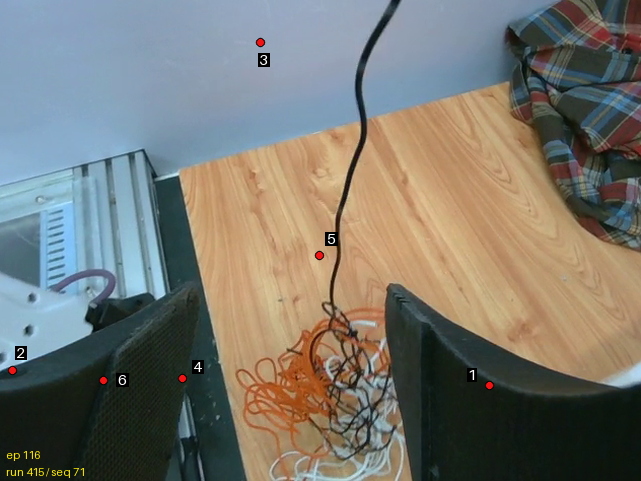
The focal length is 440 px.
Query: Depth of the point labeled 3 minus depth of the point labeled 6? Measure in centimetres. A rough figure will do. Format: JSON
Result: {"result_cm": 41}
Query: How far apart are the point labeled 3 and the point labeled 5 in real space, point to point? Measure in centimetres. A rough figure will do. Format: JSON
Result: {"result_cm": 25}
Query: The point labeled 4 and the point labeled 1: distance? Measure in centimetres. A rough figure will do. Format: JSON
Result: {"result_cm": 9}
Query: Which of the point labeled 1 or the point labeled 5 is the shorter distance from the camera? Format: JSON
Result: {"result": "point labeled 1"}
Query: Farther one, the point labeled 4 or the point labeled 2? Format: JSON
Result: {"result": "point labeled 4"}
